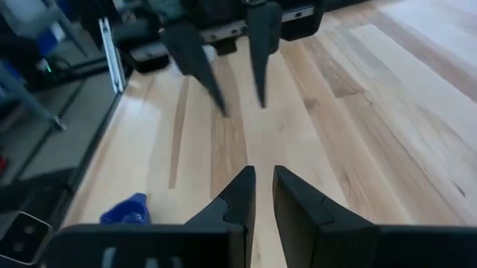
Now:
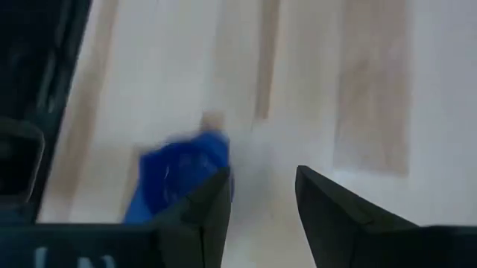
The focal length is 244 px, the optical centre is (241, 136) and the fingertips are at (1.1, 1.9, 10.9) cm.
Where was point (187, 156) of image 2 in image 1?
[127, 212]
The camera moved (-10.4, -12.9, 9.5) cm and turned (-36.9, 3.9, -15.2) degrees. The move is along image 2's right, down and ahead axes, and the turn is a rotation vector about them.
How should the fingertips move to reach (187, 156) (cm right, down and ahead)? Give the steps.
Same point in image 1: (127, 212)
Lens distortion: small
With the camera's turn undone = (127, 212) rotated by (36.9, -3.9, 15.2) degrees = (104, 11)
Disparity in y = 11 - 156 = -145 px
Pixels from centre = 11 - 136 = -125 px
Depth = (focal length · move down - pixels from centre · move ahead) / disparity = (244 · (-12.9) - (-125) · 9.5) / (-145) = (-3147.6 - (-1187.5)) / (-145) = -1960.1 / (-145) = 13.5 cm
Right of the camera = (x - centre x) · depth / focal length = (187 - 241) · 13.5 / 244 = -3.0 cm
Down from the camera = (y - centre y) · depth / focal length = (156 - 136) · 13.5 / 244 = 1.1 cm
Offset = (right, down, depth) - fingertips = (-3.0, 1.1, 13.5) - (1.1, 1.9, 10.9) = (-4.1, -0.8, 2.6) cm
Would the fingertips close on that exact spot? no
